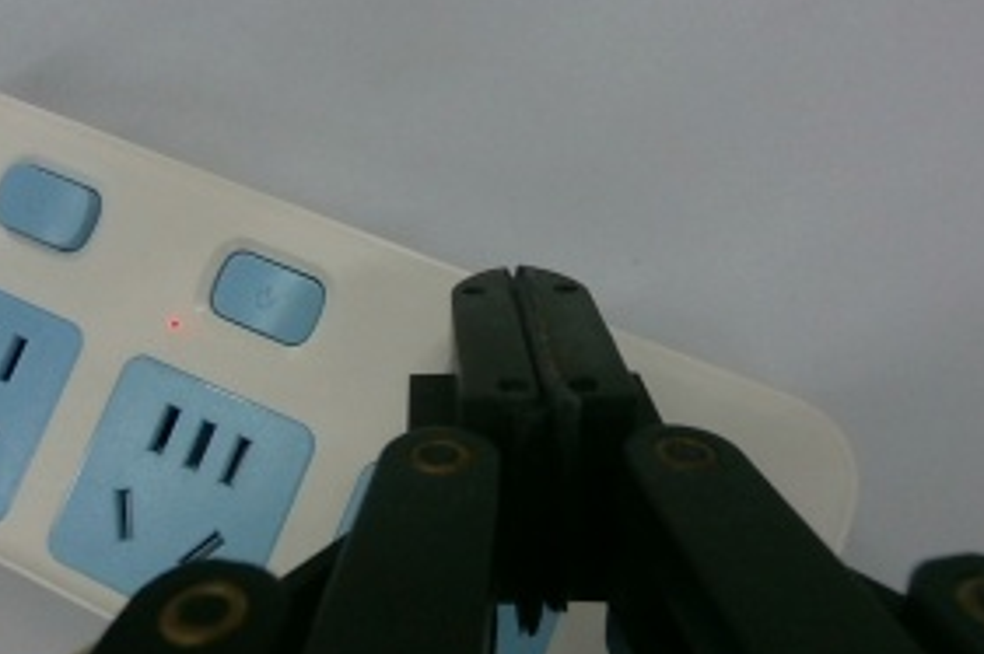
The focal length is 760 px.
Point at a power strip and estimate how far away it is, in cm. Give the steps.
Pixel: (113, 386)
Endpoints: (17, 571), (215, 176)
Apparent span = √((215 − 17)² + (571 − 176)²) = 442 px
Actual span ≈ 6.9 cm
Depth = focal length × actual span ÷ apparent span = 760 × 6.9 ÷ 442 = 11.9 cm
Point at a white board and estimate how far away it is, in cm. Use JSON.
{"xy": [845, 71], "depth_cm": 14.6}
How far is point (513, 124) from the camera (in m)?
0.152
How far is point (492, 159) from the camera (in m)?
0.151
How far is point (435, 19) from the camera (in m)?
0.157
